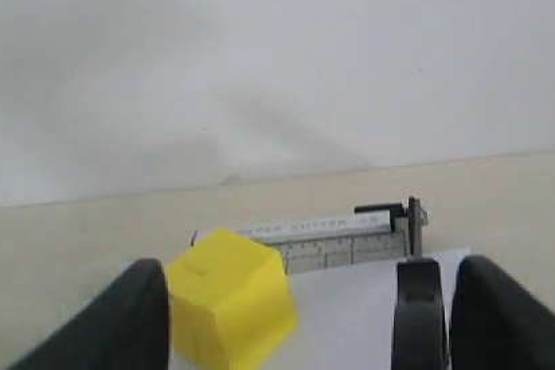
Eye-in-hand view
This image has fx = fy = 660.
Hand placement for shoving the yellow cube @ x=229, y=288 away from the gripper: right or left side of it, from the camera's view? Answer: right
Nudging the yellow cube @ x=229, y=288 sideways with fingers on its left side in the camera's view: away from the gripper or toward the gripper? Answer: toward the gripper
